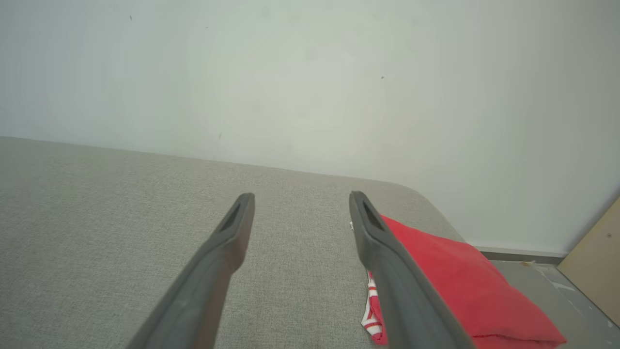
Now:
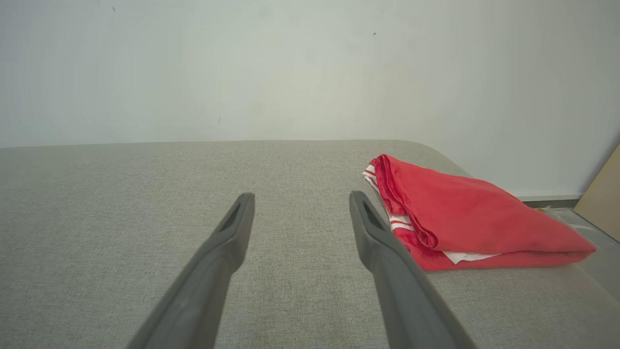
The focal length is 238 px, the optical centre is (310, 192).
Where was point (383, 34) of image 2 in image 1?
[391, 79]
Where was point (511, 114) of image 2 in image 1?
[506, 169]
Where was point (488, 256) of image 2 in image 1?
hidden
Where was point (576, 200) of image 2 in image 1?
[561, 259]
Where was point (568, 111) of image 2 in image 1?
[562, 174]
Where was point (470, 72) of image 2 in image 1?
[471, 126]
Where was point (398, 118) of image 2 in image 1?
[396, 160]
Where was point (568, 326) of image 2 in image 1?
out of view
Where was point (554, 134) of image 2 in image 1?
[546, 194]
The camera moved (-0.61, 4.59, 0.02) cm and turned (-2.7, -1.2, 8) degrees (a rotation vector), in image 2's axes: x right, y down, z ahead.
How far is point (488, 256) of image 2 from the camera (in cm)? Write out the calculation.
Same point in image 1: hidden, so can't triangulate
Estimated depth ~ 22.9 cm
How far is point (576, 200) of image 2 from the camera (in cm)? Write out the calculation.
Same point in image 1: (561, 259)
Lens distortion: too large to triangulate
Estimated depth ~ 88.1 cm
